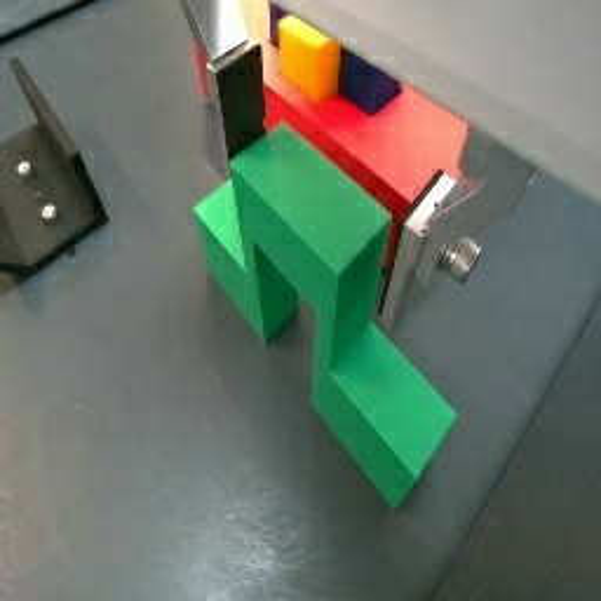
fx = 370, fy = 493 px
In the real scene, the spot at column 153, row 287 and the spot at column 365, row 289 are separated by 15.7 cm, point to point.
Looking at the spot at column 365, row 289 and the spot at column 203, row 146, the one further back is the spot at column 203, row 146.
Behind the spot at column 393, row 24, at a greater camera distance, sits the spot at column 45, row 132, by 23.4 cm.
